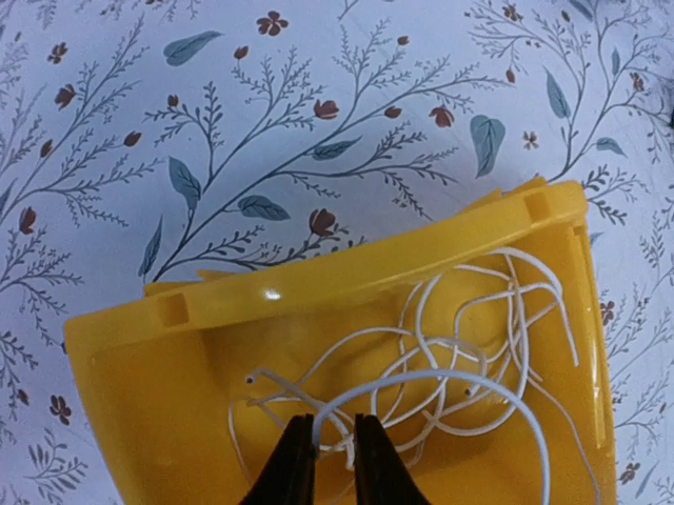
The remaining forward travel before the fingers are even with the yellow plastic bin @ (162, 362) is 12 millimeters.
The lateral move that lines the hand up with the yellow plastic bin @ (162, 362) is 54 millimeters to the left.
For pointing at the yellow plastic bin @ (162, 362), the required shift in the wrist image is up.
